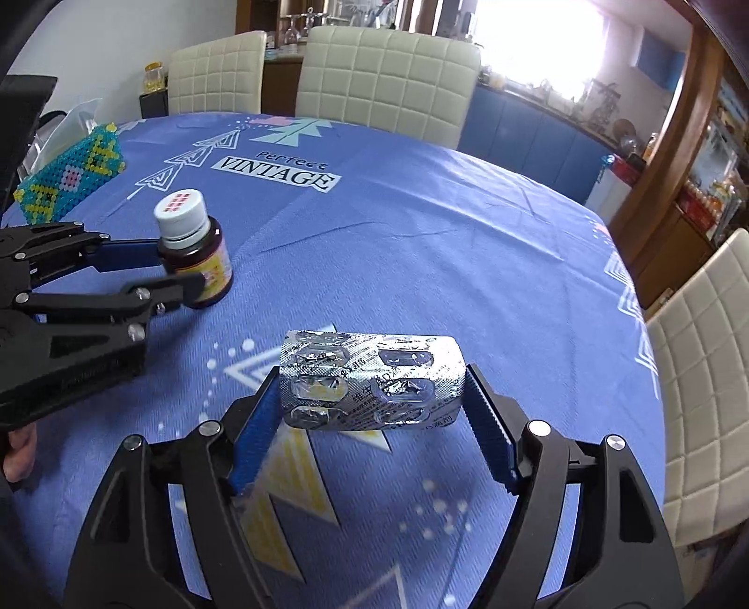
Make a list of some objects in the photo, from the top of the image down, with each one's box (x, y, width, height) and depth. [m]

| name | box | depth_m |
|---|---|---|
| cream leather chair | [296, 26, 185, 123] | 0.458 |
| blue kitchen cabinet | [458, 86, 153, 118] | 2.186 |
| brown medicine bottle | [154, 189, 79, 119] | 0.138 |

